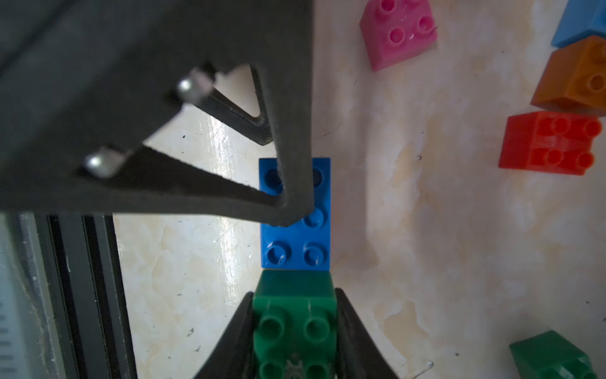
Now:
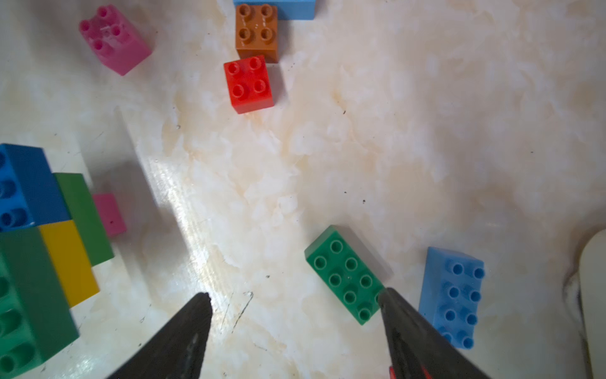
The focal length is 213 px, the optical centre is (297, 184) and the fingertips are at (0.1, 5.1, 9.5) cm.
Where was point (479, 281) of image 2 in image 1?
out of view
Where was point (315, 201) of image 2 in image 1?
[546, 298]
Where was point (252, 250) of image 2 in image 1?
[451, 323]
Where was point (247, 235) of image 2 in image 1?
[452, 305]
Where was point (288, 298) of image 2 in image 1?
out of view
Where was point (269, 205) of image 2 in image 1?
[491, 283]
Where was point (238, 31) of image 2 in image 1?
[575, 71]
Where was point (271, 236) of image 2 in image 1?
[479, 316]
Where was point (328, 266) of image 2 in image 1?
out of view
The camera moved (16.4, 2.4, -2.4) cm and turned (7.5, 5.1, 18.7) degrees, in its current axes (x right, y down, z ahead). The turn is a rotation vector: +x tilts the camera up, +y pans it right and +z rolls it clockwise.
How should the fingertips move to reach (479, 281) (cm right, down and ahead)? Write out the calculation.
Same point in image 1: out of view, so can't triangulate
Depth by eye ≈ 16.2 cm
Right of the camera ≈ 14.0 cm
Down from the camera ≈ 6.9 cm
Offset = (right, down, depth) − fingertips = (14.0, 6.9, 16.2) − (0.1, 5.1, 9.5) = (13.9, 1.8, 6.7) cm
If I closed now, would that point be between the fingertips? no
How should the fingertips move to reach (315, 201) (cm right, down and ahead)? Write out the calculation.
Same point in image 1: (546, 298)
Lens distortion: small
Corrected for the turn = (546, 298) rotated by (-7.5, -5.1, -18.7) degrees = (542, 240)
Disparity in x = 542 − 315 = 227 px
Pixels from centre = 542 − 297 = 245 px
Depth = (focal length × move right − pixels from centre × move ahead) / disparity = (213 × 16.4 − 245 × (-2.4)) / 227 = (3493.2 − (-588)) / 227 = 4081.2 / 227 = 18.0 cm
Right of the camera ≈ 1.6 cm
Down from the camera ≈ 1.3 cm
Offset = (right, down, depth) − fingertips = (1.6, 1.3, 18.0) − (0.1, 5.1, 9.5) = (1.5, -3.8, 8.5) cm
If I closed now, would that point be between the fingertips? no
